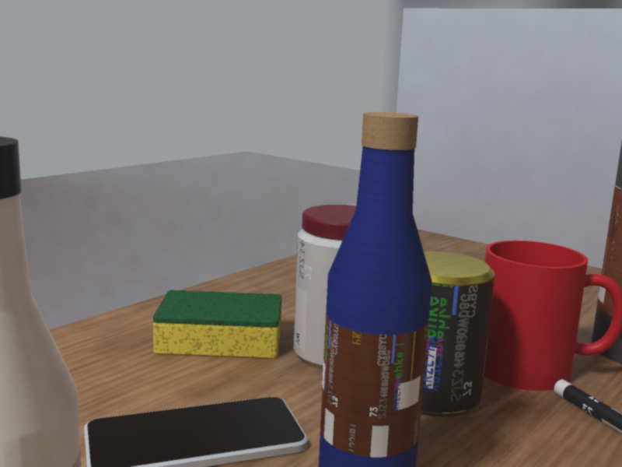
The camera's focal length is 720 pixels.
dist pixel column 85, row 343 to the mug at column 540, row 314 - 393 mm
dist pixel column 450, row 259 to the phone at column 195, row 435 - 230 mm
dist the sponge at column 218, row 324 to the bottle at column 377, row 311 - 259 mm
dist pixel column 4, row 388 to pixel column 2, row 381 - 2 mm
